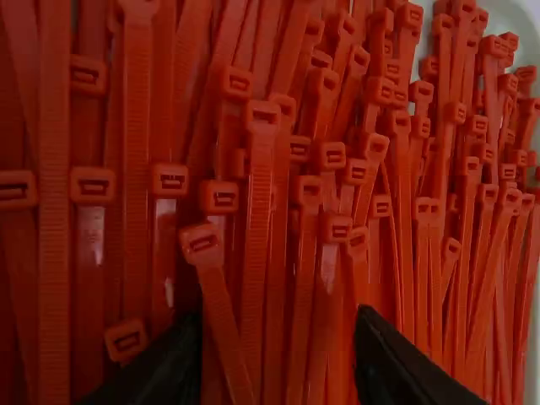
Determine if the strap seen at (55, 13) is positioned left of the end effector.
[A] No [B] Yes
[B]
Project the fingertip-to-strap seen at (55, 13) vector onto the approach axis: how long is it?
0.013 meters
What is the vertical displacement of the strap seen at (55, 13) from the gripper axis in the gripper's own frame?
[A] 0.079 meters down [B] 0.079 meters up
[B]
